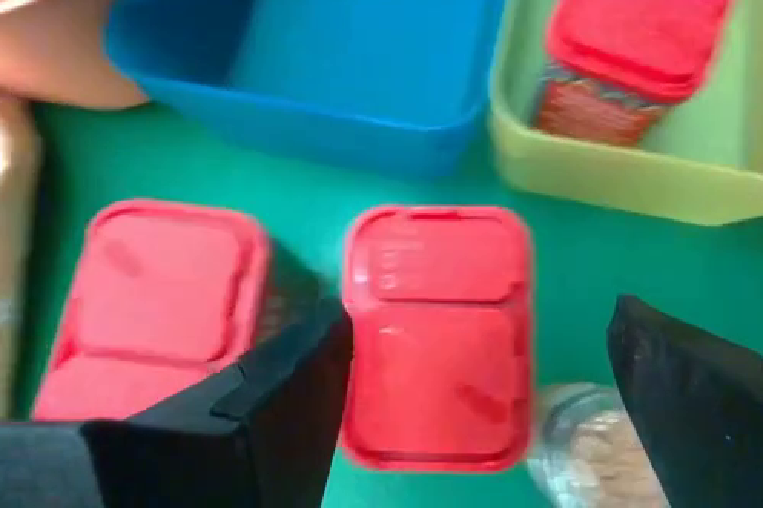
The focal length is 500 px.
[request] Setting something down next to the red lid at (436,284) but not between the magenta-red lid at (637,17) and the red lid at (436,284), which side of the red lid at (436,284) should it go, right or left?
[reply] left
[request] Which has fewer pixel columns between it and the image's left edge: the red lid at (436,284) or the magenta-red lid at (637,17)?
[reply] the red lid
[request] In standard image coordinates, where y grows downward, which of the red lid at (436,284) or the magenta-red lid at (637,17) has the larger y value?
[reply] the red lid
